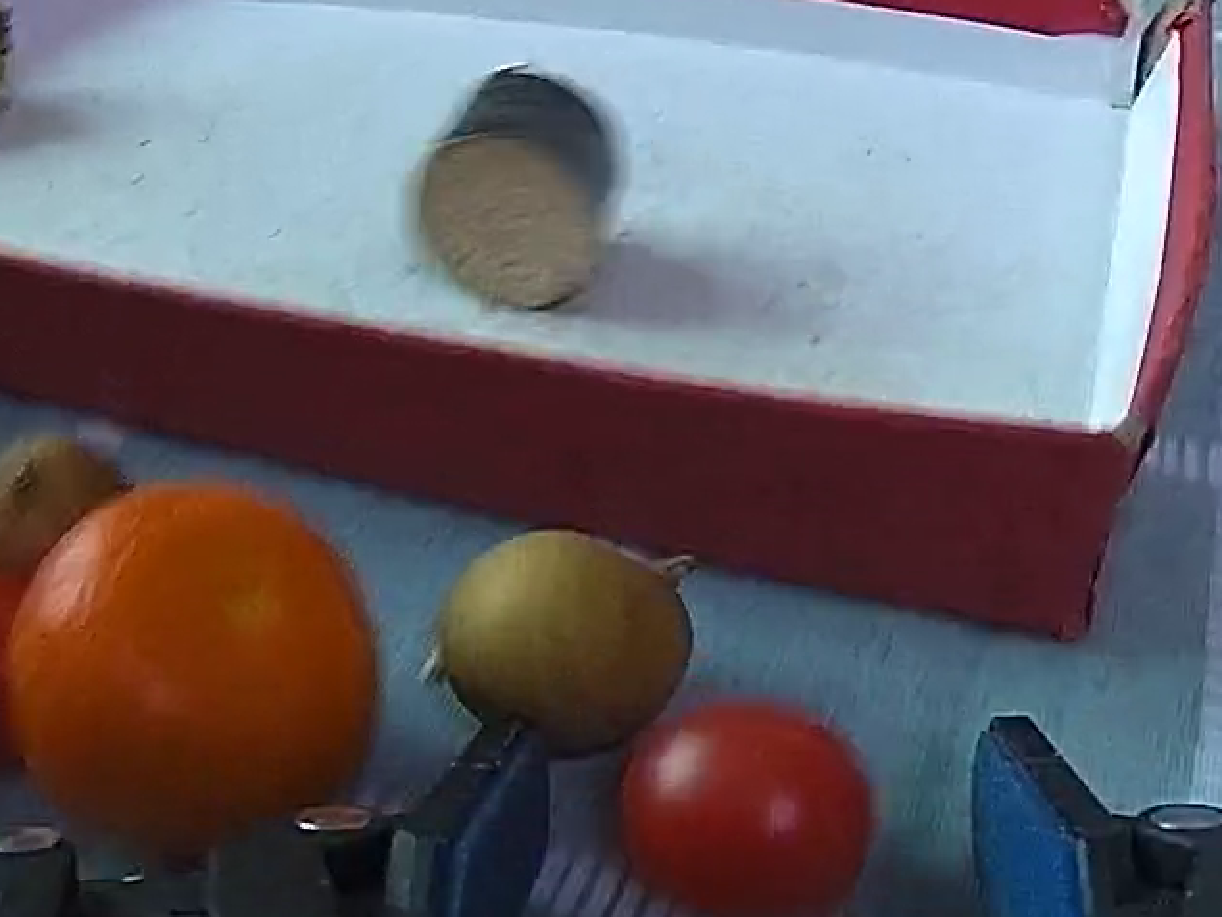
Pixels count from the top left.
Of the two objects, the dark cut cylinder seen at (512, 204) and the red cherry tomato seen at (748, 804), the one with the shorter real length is the red cherry tomato.
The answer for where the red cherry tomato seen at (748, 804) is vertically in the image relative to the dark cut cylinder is down.
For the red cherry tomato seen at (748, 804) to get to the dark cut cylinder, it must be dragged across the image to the left.
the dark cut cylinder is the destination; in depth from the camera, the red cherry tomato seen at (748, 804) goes farther
